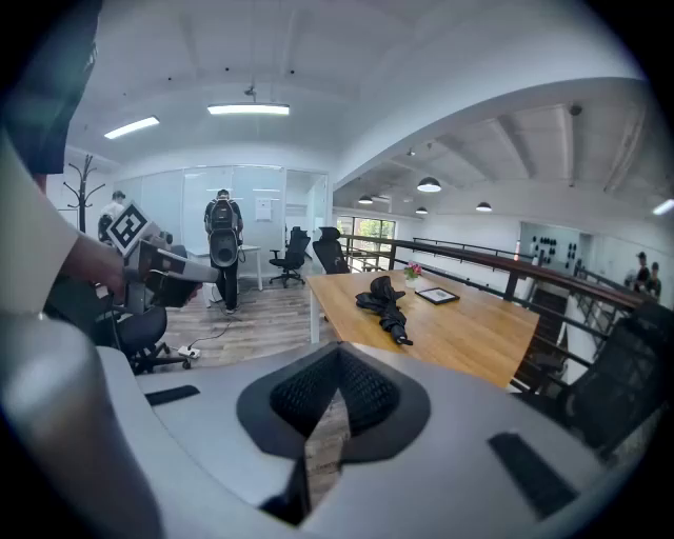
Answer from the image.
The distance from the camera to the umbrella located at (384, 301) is 0.55 metres.
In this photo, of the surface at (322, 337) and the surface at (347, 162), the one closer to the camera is the surface at (322, 337).
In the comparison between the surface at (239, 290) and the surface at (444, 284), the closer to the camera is the surface at (444, 284).
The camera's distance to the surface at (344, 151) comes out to 2.87 metres.
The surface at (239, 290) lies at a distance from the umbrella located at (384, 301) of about 2.74 metres.
